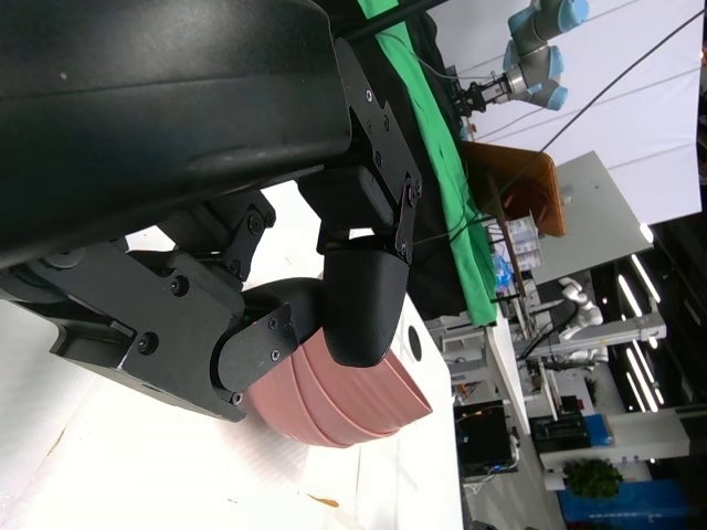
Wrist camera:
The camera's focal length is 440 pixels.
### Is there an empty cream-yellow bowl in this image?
nope

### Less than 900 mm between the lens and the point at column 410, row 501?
yep

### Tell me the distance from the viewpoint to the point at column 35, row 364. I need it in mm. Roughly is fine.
about 179 mm

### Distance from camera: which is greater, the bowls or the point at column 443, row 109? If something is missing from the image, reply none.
the point at column 443, row 109

